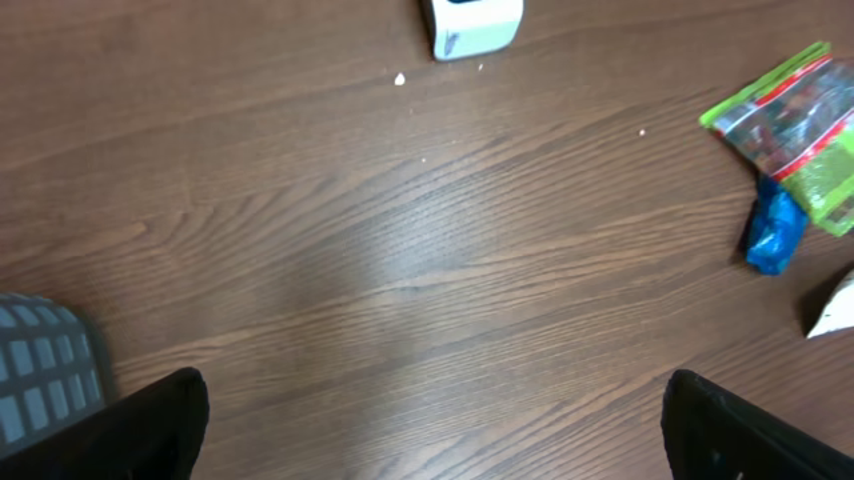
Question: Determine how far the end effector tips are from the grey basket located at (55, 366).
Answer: 13.7 in

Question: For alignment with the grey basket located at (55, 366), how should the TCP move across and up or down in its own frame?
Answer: left: 10.6 in; down: 5.7 in

